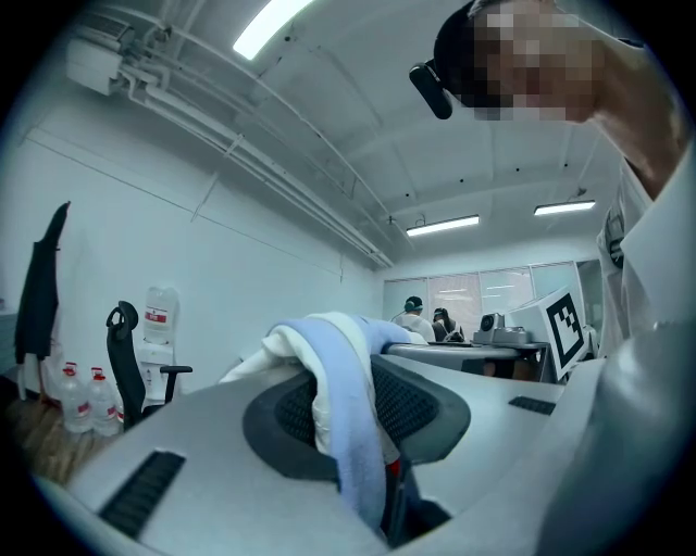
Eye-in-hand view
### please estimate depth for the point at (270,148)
I'd estimate 1769 millimetres.

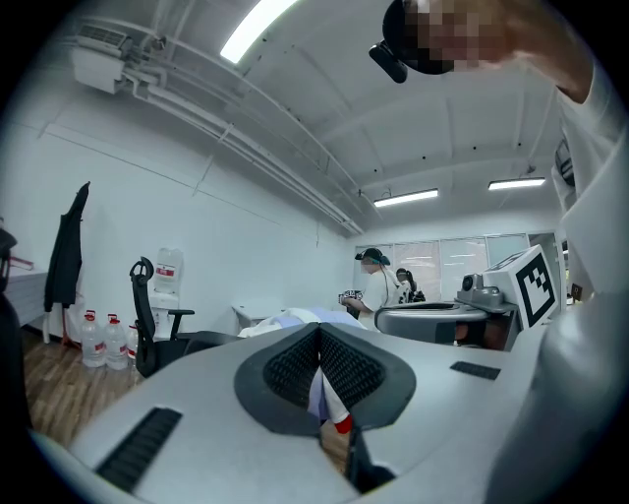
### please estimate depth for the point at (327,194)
I'd estimate 3319 millimetres.

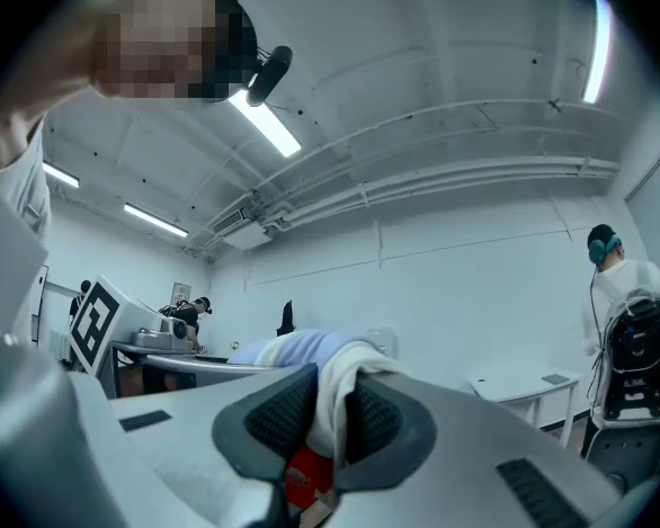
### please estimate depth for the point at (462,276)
I'd estimate 1436 millimetres.

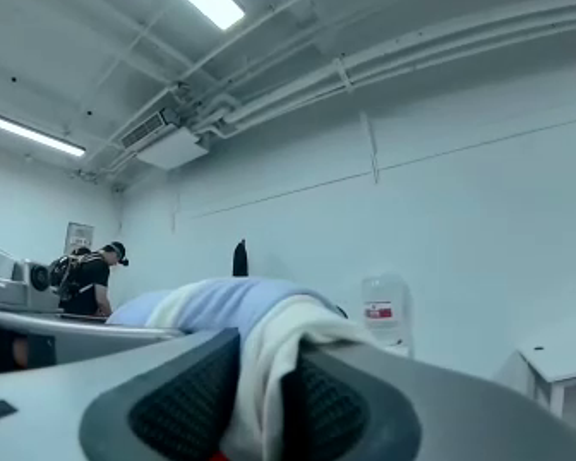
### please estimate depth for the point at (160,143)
I'd estimate 2423 millimetres.

